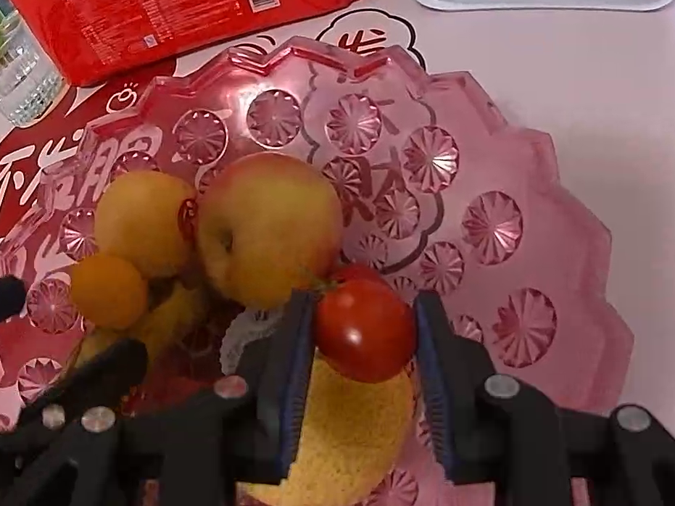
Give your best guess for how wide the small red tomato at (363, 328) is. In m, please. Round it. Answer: 0.03 m
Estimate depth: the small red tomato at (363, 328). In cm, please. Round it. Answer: 11 cm
